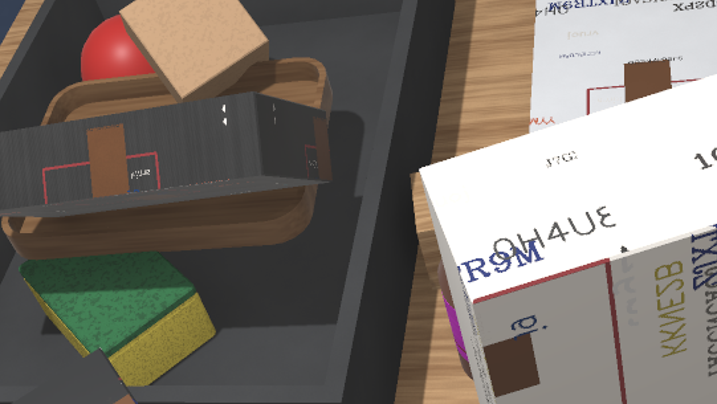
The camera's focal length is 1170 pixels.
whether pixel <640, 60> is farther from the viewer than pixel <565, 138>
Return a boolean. True
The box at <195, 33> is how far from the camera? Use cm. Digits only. 66.2
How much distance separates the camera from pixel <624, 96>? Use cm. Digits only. 66.4
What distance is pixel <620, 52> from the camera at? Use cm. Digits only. 69.2
